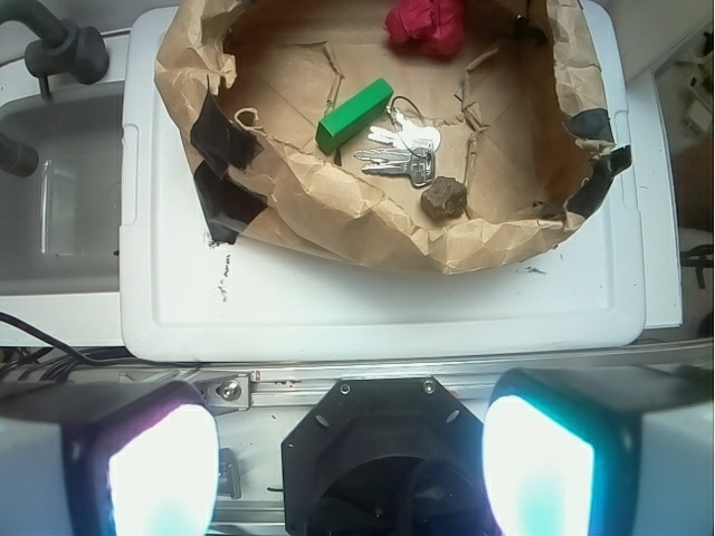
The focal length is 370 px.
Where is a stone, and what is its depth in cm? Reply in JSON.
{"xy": [442, 201], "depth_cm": 27.2}
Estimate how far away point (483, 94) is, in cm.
30.0
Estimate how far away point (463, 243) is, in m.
0.202
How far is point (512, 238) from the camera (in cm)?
20.2
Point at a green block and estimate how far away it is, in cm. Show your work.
Position in the image: (363, 108)
Edge pixels: (345, 103), (363, 127)
Size in pixels = √((363 − 345)² + (127 − 103)²) = 30 px
True size ≈ 2.3 cm
Distance = focal length × true size / size in pixels = 370 × 2.3 / 30 = 28.4 cm
